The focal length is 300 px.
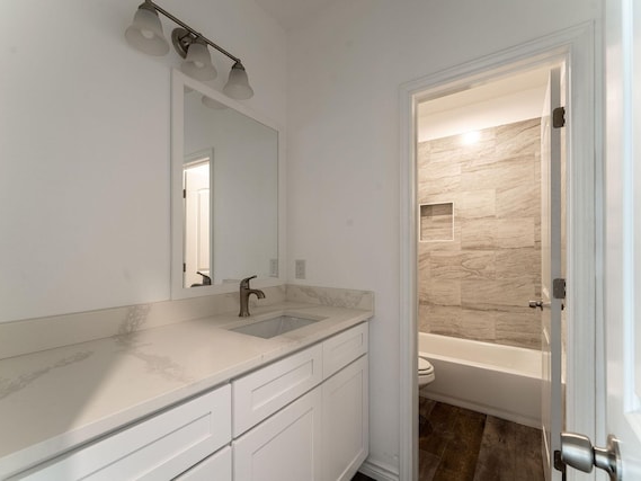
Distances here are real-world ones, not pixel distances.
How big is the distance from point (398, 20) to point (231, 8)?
0.93 metres

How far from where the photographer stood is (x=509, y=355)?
8.56 feet

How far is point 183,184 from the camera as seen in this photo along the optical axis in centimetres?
140

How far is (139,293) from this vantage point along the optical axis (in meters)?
1.25

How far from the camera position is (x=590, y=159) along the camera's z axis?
1.13 m

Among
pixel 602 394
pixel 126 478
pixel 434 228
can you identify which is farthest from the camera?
pixel 434 228

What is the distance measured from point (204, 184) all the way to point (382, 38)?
1252 mm

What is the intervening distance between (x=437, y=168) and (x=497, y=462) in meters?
2.40

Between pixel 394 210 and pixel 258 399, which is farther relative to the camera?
pixel 394 210

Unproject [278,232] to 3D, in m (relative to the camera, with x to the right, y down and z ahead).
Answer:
(-0.27, -0.05, 1.95)

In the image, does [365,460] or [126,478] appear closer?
[126,478]

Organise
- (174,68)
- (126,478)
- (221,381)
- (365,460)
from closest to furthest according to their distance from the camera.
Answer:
(126,478) < (221,381) < (174,68) < (365,460)

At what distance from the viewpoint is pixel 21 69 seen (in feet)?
3.13

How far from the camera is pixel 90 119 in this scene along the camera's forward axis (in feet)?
3.62

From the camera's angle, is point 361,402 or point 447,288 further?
point 447,288

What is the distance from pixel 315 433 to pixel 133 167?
1.34 m

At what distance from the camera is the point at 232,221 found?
1700 mm

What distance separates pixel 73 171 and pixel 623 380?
1523 mm

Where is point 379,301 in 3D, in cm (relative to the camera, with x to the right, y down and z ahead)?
(32, 33, 162)

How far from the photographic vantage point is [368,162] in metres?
1.66

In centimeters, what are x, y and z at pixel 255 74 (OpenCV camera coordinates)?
(-40, -102, 182)

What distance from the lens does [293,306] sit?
1.77 m

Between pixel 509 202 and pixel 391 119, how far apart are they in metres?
1.70
